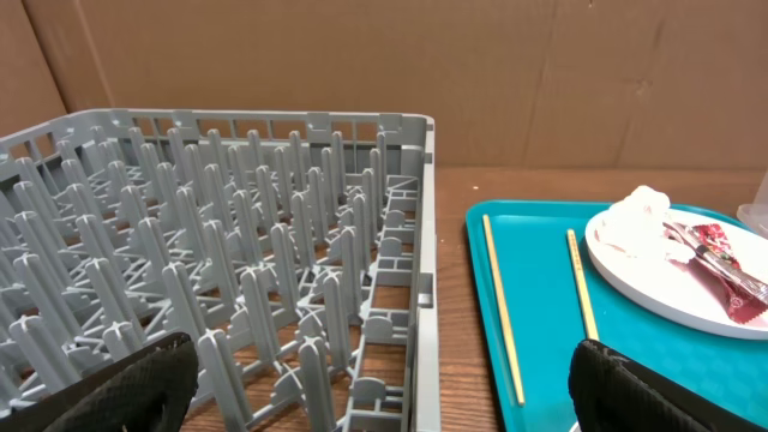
Suppose two copies of the teal tray at (715, 365) slid sideways at the same speed in opposite directions. Which way, left or right, is the one that exits the photo first going?
right
From the camera's view, which way, right or left, would the gripper need to slide to meet the thin wooden chopstick at (486, 220)?
right
